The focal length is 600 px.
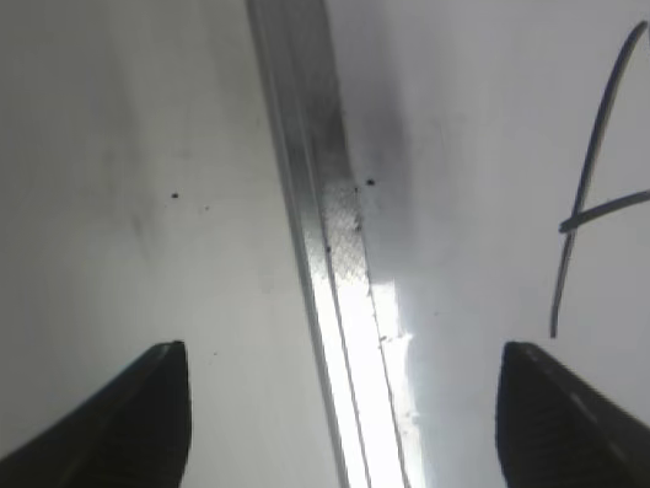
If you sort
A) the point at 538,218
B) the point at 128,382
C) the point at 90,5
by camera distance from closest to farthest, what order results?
the point at 128,382 → the point at 90,5 → the point at 538,218

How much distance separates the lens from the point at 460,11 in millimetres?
152

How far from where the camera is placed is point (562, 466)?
9.3cm

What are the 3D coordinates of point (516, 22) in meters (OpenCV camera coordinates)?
(0.049, -0.057, 0.155)

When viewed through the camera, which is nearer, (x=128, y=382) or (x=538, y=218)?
(x=128, y=382)

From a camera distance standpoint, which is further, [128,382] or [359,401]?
[359,401]

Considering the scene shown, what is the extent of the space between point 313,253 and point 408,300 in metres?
0.030

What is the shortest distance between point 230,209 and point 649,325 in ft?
0.416

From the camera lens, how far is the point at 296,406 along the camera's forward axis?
179 millimetres

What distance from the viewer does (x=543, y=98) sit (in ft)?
0.526

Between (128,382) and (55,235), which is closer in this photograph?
(128,382)

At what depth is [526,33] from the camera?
156 mm

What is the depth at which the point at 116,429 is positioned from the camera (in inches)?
3.44

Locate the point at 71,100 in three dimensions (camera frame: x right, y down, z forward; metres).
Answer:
(-0.064, -0.036, 0.151)

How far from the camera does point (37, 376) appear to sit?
0.167m

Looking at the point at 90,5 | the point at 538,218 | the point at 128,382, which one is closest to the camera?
the point at 128,382

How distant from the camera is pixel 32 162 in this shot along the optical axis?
15.4 cm

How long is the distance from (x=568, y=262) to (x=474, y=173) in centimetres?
3.9

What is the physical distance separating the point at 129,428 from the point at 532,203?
0.398 ft

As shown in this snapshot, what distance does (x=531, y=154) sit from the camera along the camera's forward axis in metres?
0.164

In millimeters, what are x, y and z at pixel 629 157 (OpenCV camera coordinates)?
(84, -24, 167)

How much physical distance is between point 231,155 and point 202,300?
41mm

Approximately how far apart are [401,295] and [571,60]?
7.7 cm
